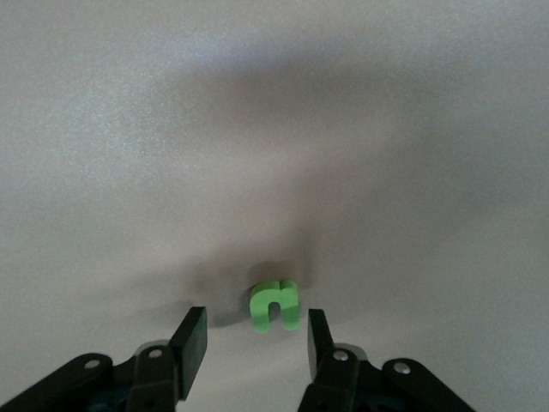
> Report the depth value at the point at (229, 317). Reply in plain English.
169 mm or so.
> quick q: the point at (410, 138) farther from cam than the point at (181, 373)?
yes
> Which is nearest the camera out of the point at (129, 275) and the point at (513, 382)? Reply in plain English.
It's the point at (129, 275).
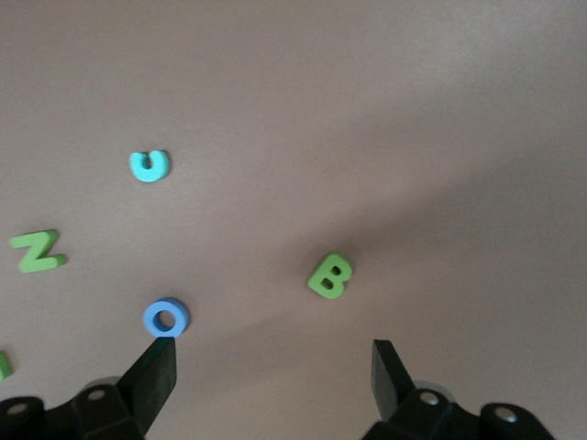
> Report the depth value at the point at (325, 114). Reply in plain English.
245 mm or so.
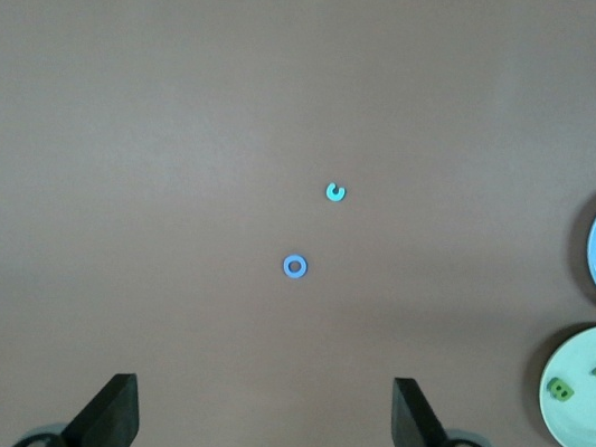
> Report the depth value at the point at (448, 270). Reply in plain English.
614 mm or so.
